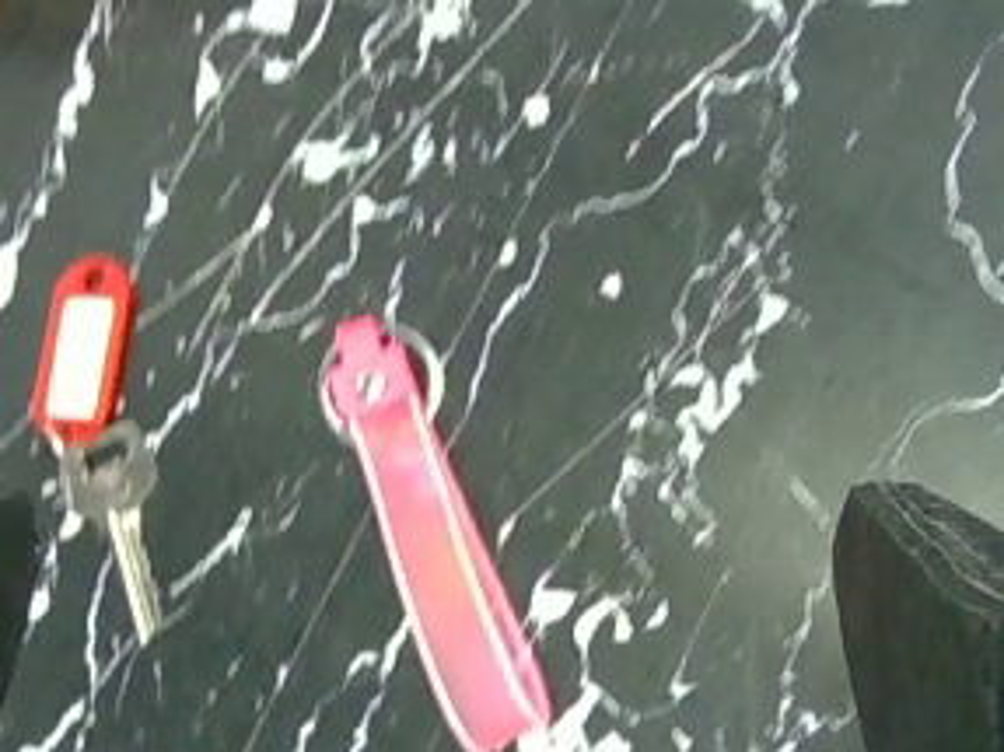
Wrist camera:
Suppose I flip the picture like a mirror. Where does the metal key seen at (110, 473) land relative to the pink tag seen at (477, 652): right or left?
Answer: Right
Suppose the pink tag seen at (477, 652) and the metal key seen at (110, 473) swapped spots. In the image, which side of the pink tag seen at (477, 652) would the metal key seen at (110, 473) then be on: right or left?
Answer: Right
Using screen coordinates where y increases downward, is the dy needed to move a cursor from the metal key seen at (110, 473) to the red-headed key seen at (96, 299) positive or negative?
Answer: Negative
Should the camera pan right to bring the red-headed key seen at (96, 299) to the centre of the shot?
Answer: No
